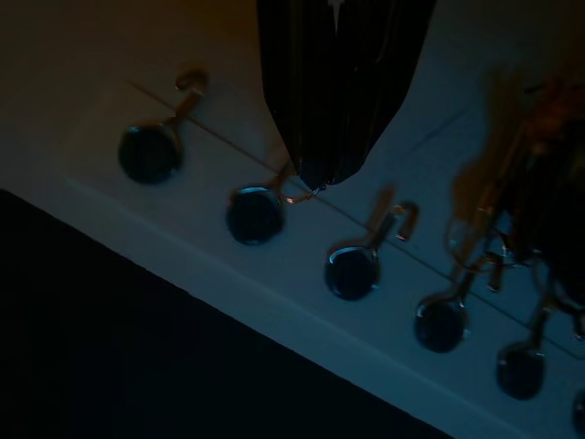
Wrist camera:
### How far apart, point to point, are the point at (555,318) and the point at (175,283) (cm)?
About 16.3 cm.

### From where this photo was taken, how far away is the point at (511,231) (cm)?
Roughly 12.8 cm from the viewpoint.

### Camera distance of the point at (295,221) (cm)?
Its depth is about 13.8 cm.

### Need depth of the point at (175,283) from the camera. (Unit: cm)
That's 13.2 cm.

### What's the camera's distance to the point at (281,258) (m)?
0.137 m or so.

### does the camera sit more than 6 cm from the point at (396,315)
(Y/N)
Y.

